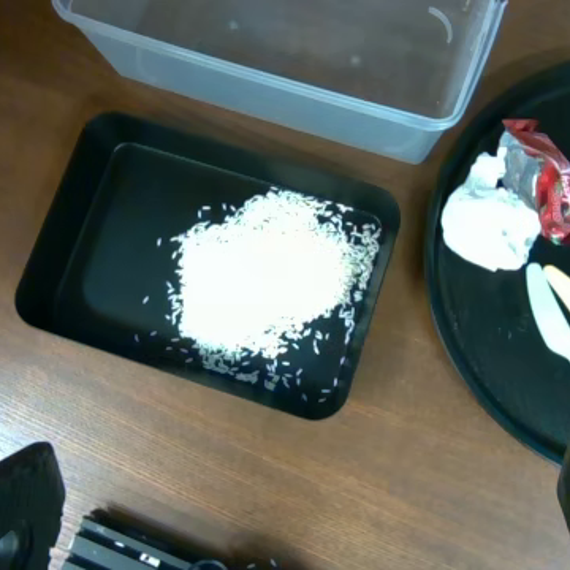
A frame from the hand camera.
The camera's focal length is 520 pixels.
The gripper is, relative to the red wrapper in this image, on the left.
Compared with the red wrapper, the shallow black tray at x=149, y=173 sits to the left in the photo.
